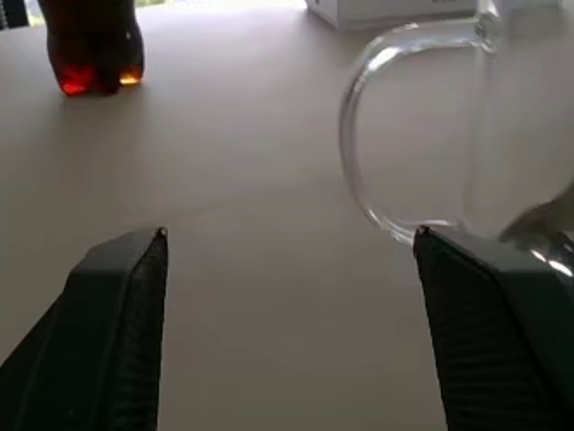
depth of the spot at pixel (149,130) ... 37.5 centimetres
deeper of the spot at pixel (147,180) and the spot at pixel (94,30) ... the spot at pixel (94,30)
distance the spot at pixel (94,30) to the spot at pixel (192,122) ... 8.8 centimetres
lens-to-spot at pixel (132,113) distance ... 39.9 centimetres
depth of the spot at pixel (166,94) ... 42.5 centimetres
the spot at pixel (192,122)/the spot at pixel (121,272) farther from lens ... the spot at pixel (192,122)
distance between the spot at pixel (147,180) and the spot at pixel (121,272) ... 24.1 centimetres
